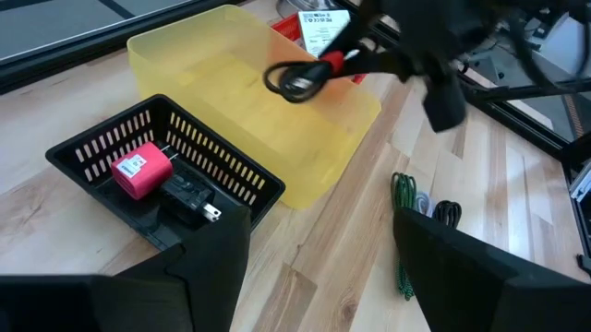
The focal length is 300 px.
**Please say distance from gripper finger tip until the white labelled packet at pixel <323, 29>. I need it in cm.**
Close to 43.2 cm.

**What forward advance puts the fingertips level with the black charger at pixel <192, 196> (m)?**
Roughly 0.140 m.

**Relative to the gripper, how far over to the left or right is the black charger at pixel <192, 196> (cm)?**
10.2 cm left.

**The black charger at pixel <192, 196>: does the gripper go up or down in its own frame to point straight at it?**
Shift down.

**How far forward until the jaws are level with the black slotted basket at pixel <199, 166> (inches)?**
Looks like 7.7 in.

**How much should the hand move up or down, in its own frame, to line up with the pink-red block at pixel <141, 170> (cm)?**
It's 3.4 cm down.

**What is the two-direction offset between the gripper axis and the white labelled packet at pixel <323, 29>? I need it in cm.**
It's 3.0 cm right and 10.1 cm up.

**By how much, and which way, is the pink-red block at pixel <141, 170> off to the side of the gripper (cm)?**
About 14.5 cm left, I think.

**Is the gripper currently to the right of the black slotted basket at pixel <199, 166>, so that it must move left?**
Yes

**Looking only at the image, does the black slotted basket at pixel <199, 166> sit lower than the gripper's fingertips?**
No.

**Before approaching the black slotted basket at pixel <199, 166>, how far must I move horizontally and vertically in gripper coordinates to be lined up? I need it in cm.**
Move 11.3 cm left and 4.9 cm down.

